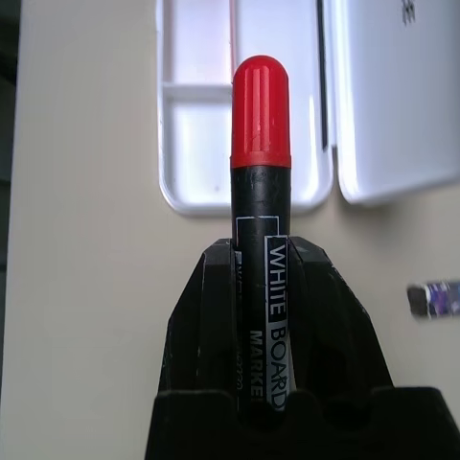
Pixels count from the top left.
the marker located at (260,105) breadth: 1.6 centimeters.
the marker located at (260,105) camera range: 11.0 centimeters.
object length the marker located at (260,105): 10.2 centimeters.
